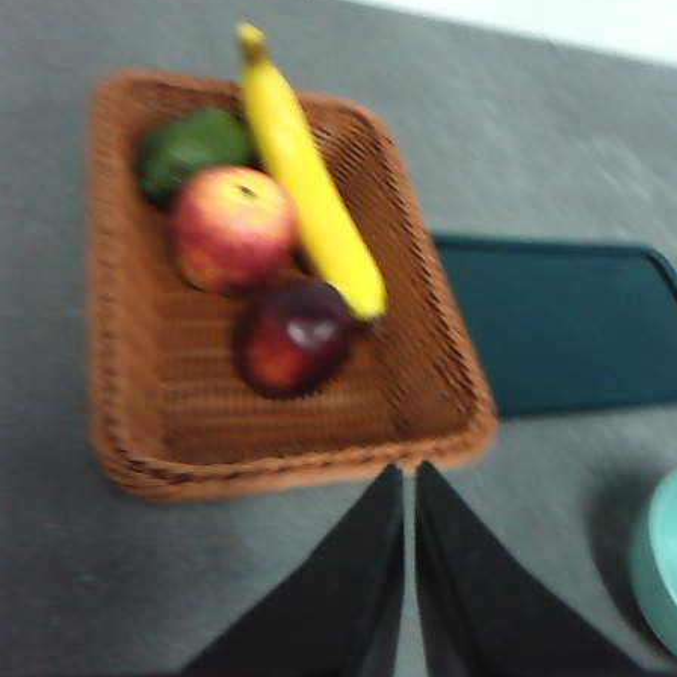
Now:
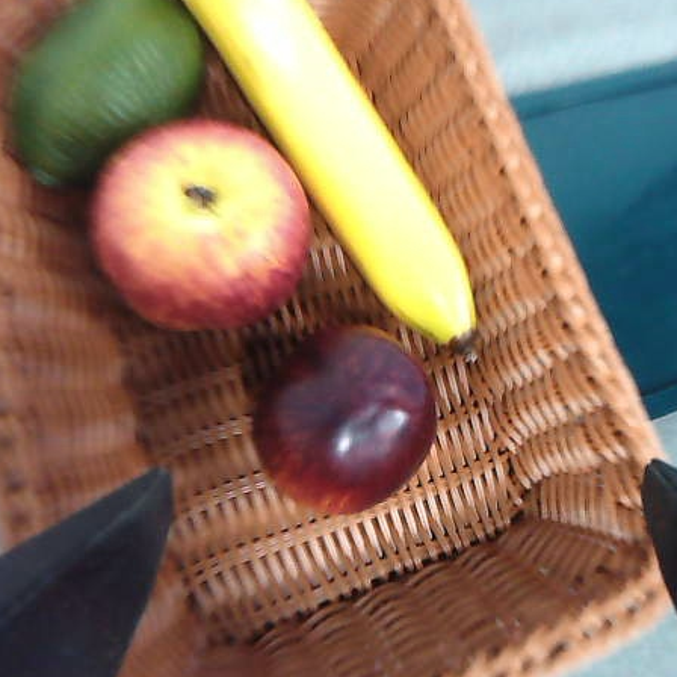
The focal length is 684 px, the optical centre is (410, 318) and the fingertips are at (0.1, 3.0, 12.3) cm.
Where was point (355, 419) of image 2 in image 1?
[305, 319]
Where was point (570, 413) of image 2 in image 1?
[434, 366]
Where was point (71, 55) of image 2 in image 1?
[183, 130]
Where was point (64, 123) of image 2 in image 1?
[172, 159]
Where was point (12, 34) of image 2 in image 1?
[148, 120]
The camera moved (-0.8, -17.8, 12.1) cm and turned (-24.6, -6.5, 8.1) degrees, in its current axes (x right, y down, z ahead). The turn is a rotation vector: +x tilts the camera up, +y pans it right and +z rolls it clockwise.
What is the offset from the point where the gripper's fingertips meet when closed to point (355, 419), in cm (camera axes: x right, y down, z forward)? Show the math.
Match in image 1: (305, 319)
Lens distortion: small
Corrected for the turn = (305, 319) rotated by (24.6, 6.5, -8.1) degrees = (357, 20)
Disparity in y = 20 - 419 = -399 px
Pixels from centre = 20 - 318 = -298 px
Depth = (focal length × move down - pixels from centre × move ahead) / disparity = (684 × (-17.8) - (-298) × 12.1) / (-399) = (-12175.2 - (-3605.8)) / (-399) = -8569.4 / (-399) = 21.5 cm
Right of the camera = (x - centre x) × depth / focal length = (355 - 410) × 21.5 / 684 = -1.7 cm
Down from the camera = (y - centre y) × depth / focal length = (419 - 318) × 21.5 / 684 = 3.2 cm
From the fingertips = (right, down, depth) - fingertips = (-1.7, 3.2, 21.5) - (0.1, 3.0, 12.3) = (-1.8, 0.2, 9.2) cm
Would closing now pinch that exact spot? no
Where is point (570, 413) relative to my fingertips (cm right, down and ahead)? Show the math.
Match in image 1: (434, 366)
Lens distortion: small
Corrected for the turn = (434, 366) rotated by (24.6, 6.5, -8.1) degrees = (503, 50)
Disparity in y = 50 - 413 = -363 px
Pixels from centre = 50 - 318 = -268 px
Depth = (focal length × move down - pixels from centre × move ahead) / disparity = (684 × (-17.8) - (-268) × 12.1) / (-363) = (-12175.2 - (-3242.8)) / (-363) = -8932.4 / (-363) = 24.6 cm
Right of the camera = (x - centre x) × depth / focal length = (570 - 410) × 24.6 / 684 = 5.8 cm
Down from the camera = (y - centre y) × depth / focal length = (413 - 318) × 24.6 / 684 = 3.4 cm
From the fingertips = (right, down, depth) - fingertips = (5.8, 3.4, 24.6) - (0.1, 3.0, 12.3) = (5.7, 0.4, 12.3) cm
Would closing now pinch that exact spot? no
